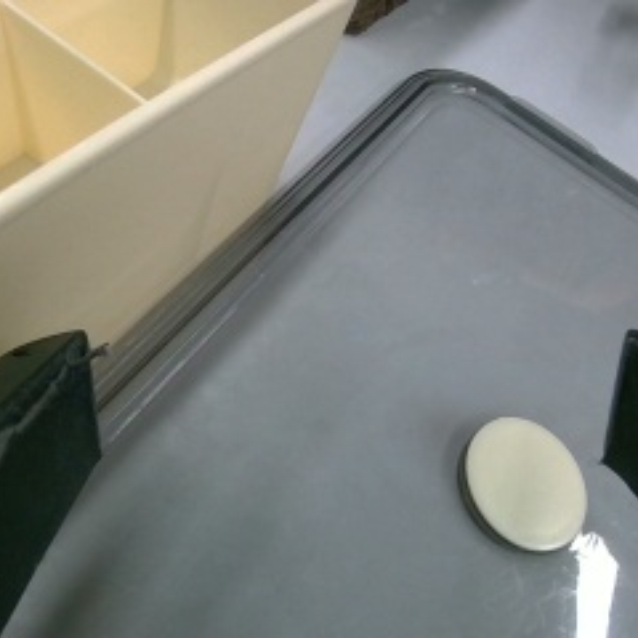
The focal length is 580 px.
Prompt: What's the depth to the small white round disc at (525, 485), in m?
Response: 0.152 metres, roughly.

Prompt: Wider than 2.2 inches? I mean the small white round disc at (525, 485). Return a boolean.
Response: False

